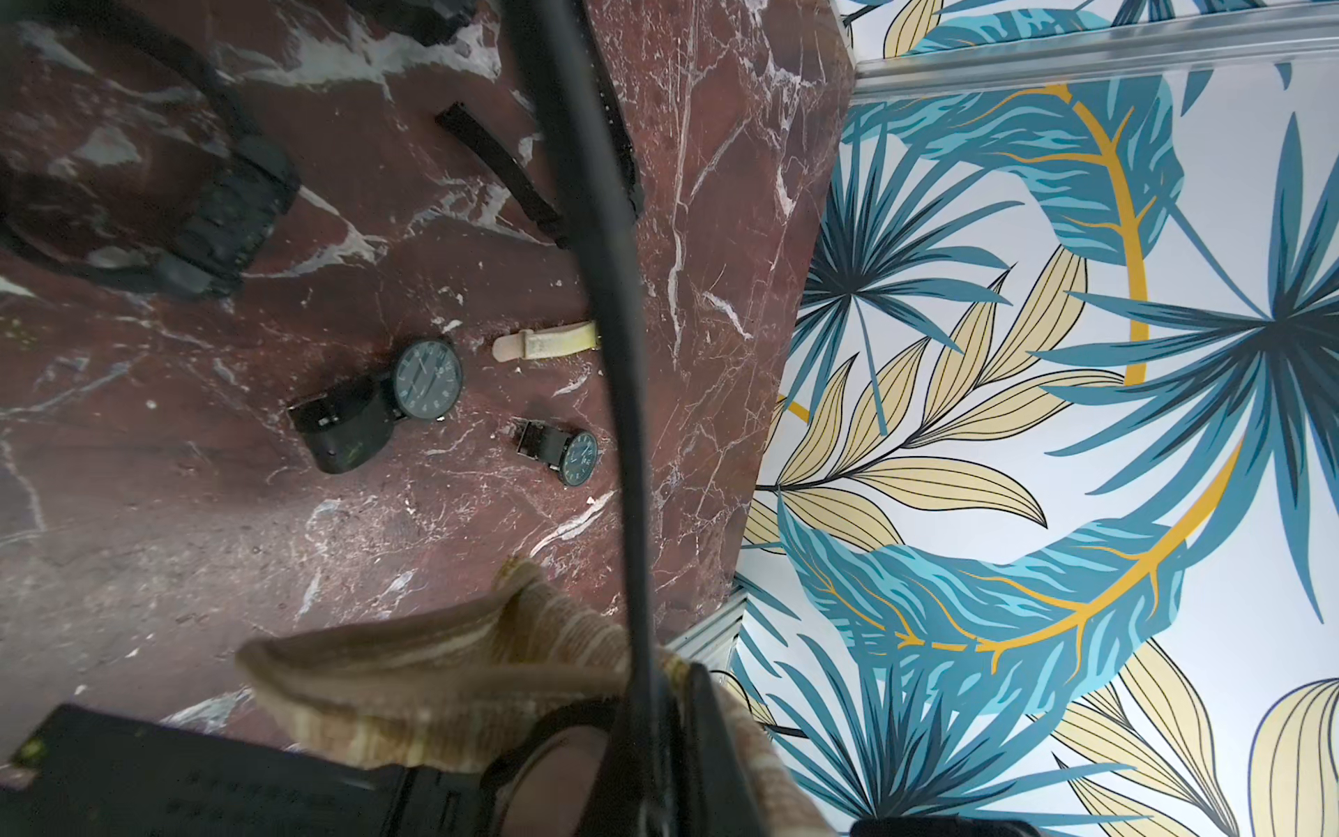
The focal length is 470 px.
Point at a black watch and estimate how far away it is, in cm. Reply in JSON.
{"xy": [569, 451], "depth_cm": 33.3}
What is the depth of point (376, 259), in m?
0.218
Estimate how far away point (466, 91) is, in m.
0.232
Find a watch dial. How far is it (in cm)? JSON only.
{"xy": [429, 364], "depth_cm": 24.0}
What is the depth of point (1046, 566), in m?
0.550
